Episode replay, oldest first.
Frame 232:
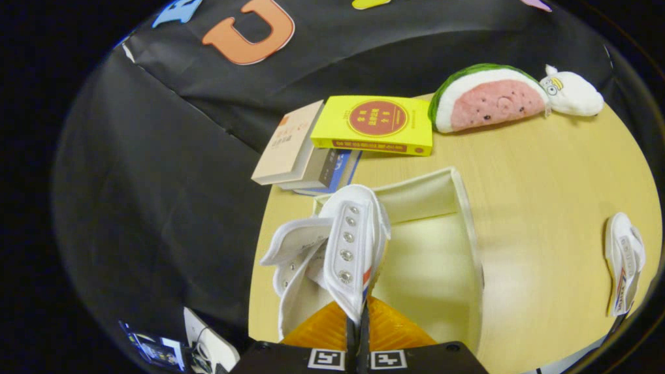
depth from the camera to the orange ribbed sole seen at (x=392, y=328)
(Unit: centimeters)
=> 8.3 cm
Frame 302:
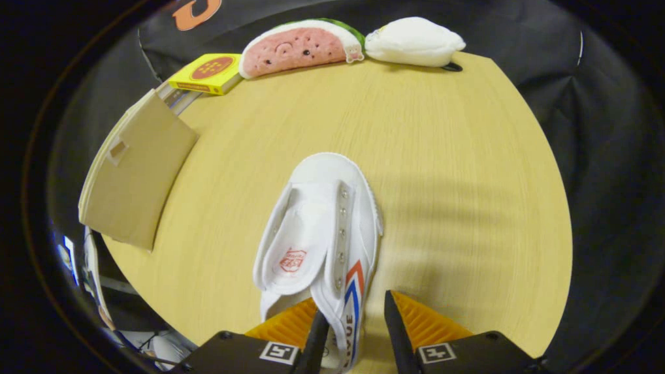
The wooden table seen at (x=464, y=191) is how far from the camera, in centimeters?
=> 19.9 cm
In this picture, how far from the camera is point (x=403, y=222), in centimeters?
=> 19.6 cm
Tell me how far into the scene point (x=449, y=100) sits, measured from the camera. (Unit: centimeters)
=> 28.2 cm
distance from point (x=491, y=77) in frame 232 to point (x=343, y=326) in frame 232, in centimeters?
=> 50.2 cm
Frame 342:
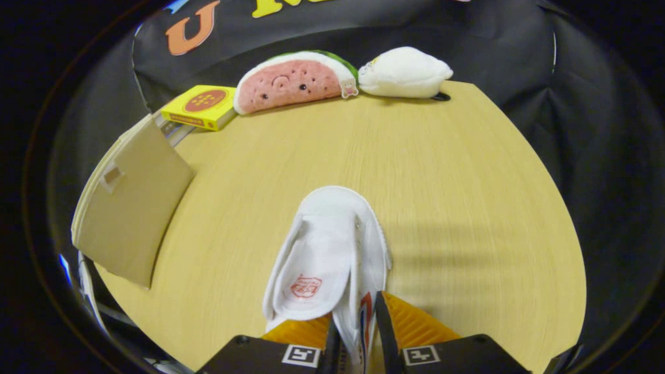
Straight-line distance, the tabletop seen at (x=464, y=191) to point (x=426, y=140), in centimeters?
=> 12.4 cm
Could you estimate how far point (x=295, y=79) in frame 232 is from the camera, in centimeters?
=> 65.0 cm
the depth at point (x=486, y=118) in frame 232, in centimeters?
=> 33.0 cm
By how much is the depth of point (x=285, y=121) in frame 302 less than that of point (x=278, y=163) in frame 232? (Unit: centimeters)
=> 19.5 cm
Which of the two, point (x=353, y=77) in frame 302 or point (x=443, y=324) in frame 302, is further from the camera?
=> point (x=353, y=77) in frame 302
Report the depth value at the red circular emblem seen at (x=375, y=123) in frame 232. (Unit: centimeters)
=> 44.8 cm
